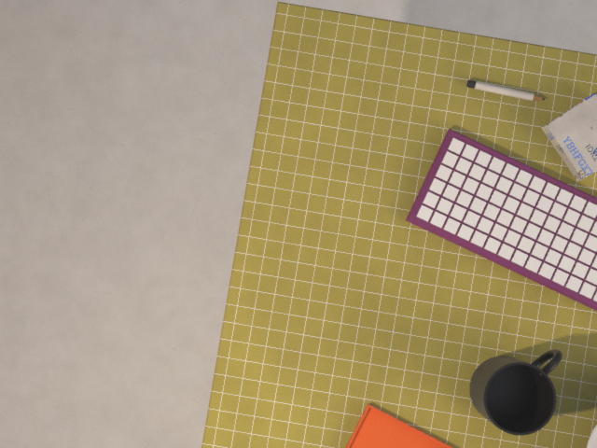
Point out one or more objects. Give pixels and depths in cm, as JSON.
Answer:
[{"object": "mug", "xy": [516, 392], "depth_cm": 134.1}]

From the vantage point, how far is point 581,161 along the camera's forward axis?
1.332 meters

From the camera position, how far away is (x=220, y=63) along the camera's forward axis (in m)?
2.014

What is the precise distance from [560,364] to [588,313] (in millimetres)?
75

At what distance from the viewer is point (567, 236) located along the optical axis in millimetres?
1338

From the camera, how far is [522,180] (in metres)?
1.342

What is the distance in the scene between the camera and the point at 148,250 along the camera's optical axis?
1.996m

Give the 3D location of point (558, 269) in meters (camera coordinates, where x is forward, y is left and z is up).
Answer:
(1.339, -0.330, -0.058)

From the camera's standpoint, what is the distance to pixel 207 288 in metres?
1.992

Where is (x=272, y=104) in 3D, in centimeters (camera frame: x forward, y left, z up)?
(136.3, 3.3, 15.5)

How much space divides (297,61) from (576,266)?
44.3cm

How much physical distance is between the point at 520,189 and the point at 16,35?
1.110m

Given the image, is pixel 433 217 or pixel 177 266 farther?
pixel 177 266

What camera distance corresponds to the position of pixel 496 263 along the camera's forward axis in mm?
1351

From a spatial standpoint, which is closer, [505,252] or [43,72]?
[505,252]

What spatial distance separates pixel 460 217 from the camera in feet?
4.394

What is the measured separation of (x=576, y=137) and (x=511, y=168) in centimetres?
8.9
